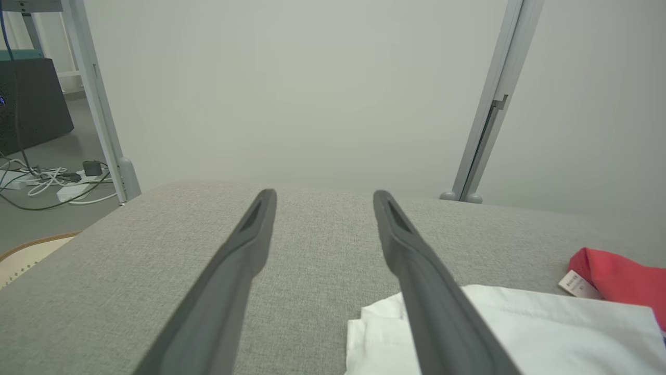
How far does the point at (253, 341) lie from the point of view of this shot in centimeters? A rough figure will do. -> 19
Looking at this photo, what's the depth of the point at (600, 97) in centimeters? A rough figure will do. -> 54
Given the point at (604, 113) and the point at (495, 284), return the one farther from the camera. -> point at (604, 113)
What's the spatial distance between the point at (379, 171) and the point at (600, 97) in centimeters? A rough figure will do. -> 53
